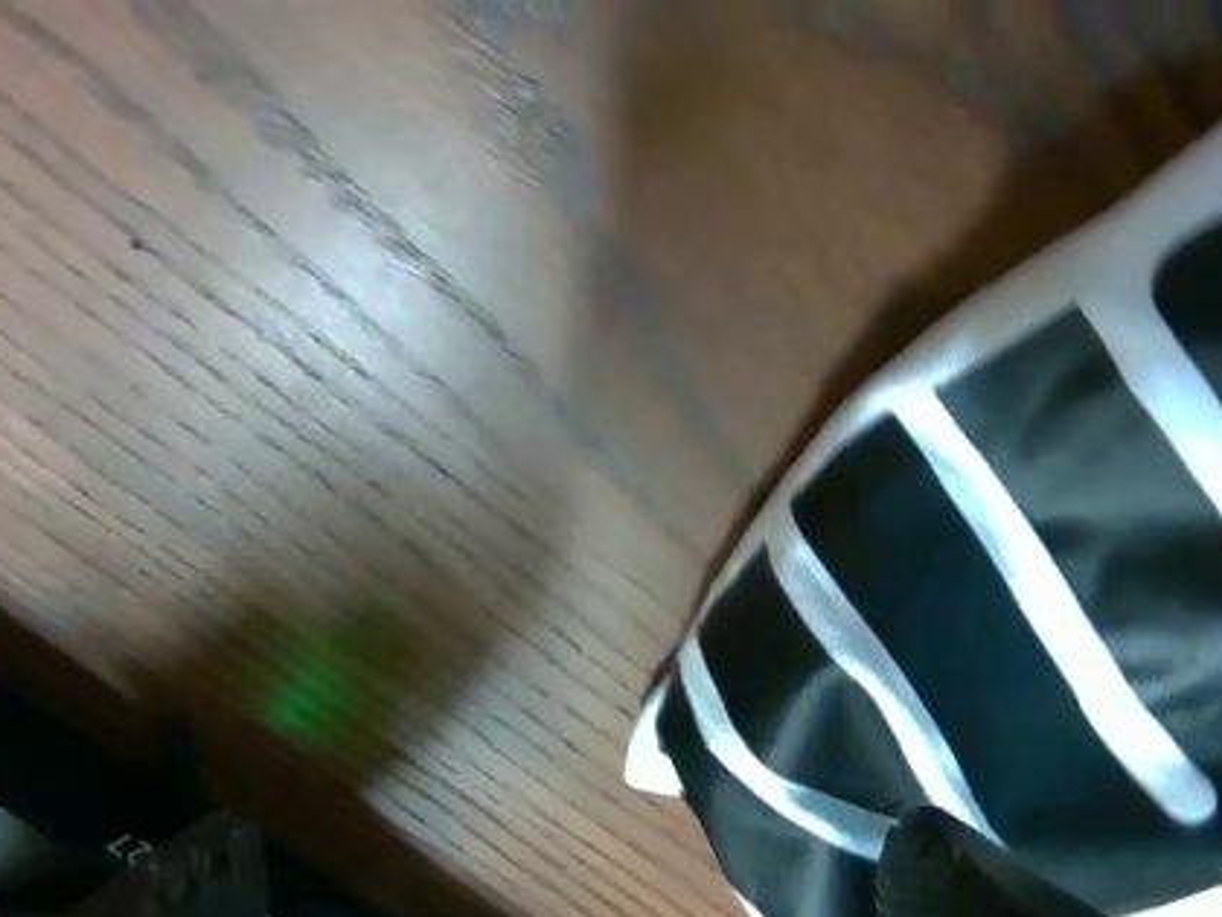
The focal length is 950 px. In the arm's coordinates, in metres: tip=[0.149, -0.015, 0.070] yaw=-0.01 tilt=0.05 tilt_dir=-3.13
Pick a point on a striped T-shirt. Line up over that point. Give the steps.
Striped T-shirt: at (1153, 525)
Going straight down, the gripper lands at: (593, 508)
Gap right in the picture: about 0.076 m
Gap up in the picture: about 0.018 m
Picture right, in the arm's axes = (cos(yaw), sin(yaw)) = (cos(-0.01), sin(-0.01)) = (1.000, -0.010)
Picture up, in the arm's axes = (-sin(yaw), cos(yaw)) = (0.010, 1.000)
Move = gap right * picture right + gap up * picture up = 0.076 * (1.000, -0.010) + 0.018 * (0.010, 1.000) = (0.076, 0.017) m
Target = tip + move = (0.149, -0.015) + (0.076, 0.017) = (0.225, 0.002) m
Length of the move = sqrt(0.076^2 + 0.017^2) = 0.078 m
Already lined up (within 0.02 m)? 0.078 >= 0.02, so no
